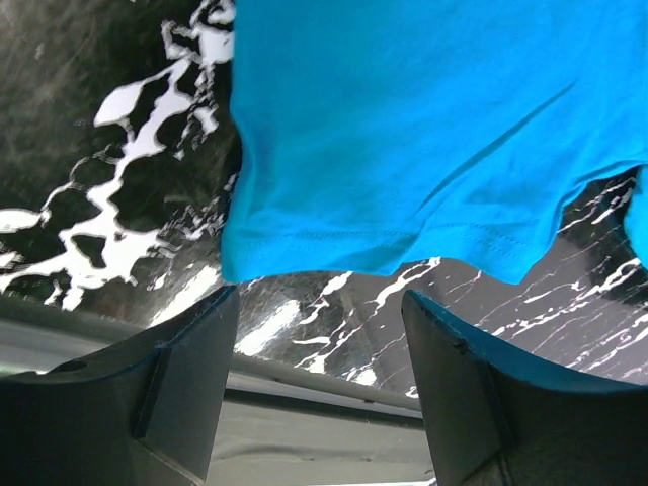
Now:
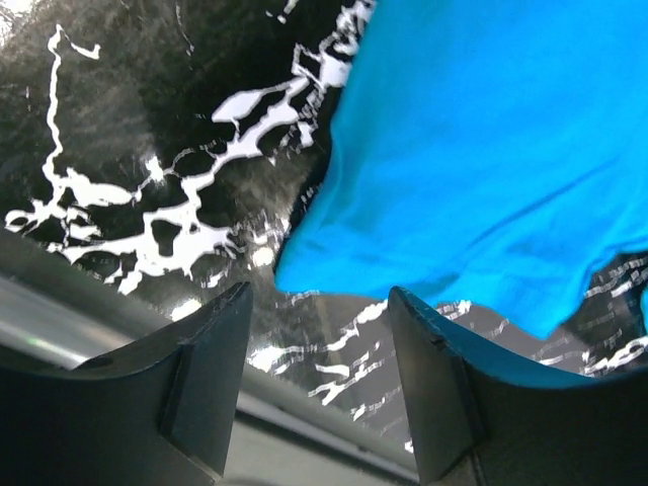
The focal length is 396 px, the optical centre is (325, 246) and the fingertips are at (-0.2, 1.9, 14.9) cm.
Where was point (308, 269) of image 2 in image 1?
[252, 256]
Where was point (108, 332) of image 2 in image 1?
[77, 340]
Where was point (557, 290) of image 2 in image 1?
[525, 234]
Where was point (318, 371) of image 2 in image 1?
[297, 344]
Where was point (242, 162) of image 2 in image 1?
[145, 162]
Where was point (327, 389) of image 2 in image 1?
[312, 359]
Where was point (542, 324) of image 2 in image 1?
[514, 271]
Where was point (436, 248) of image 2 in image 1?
[387, 212]
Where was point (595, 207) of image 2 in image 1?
[557, 139]
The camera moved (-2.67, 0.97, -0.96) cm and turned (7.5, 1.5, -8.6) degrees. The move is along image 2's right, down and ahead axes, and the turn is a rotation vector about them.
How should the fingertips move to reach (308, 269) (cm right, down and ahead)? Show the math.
In image 1: (252, 256)
Lens distortion: small
With the camera's turn undone = (252, 256) rotated by (-7.5, -1.5, 8.6) degrees = (236, 296)
Disparity in x = 236 - 308 = -72 px
Pixels from centre = 236 - 325 = -89 px
Depth = (focal length · move right - pixels from centre · move ahead) / disparity = (396 · (-2.67) - (-89) · (-0.96)) / (-72) = (-1057.32 - 85.44) / (-72) = -1142.76 / (-72) = 15.9 cm
Right of the camera = (x - centre x) · depth / focal length = (308 - 325) · 15.9 / 396 = -0.7 cm
Down from the camera = (y - centre y) · depth / focal length = (269 - 246) · 15.9 / 396 = 0.9 cm
Offset = (right, down, depth) - fingertips = (-0.7, 0.9, 15.9) - (-0.2, 1.9, 14.9) = (-0.5, -1.0, 1.0) cm
Between the fingers? maybe
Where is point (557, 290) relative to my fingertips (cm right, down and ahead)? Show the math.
In image 1: (525, 234)
Lens distortion: small
With the camera's turn undone = (525, 234) rotated by (-7.5, -1.5, 8.6) degrees = (510, 315)
Disparity in x = 510 - 557 = -47 px
Pixels from centre = 510 - 325 = 185 px
Depth = (focal length · move right - pixels from centre · move ahead) / disparity = (396 · (-2.67) - 185 · (-0.96)) / (-47) = (-1057.32 - (-177.6)) / (-47) = -879.72 / (-47) = 18.7 cm
Right of the camera = (x - centre x) · depth / focal length = (557 - 325) · 18.7 / 396 = 11.0 cm
Down from the camera = (y - centre y) · depth / focal length = (290 - 246) · 18.7 / 396 = 2.1 cm
Offset = (right, down, depth) - fingertips = (11.0, 2.1, 18.7) - (-0.2, 1.9, 14.9) = (11.2, 0.2, 3.8) cm
Between the fingers? no
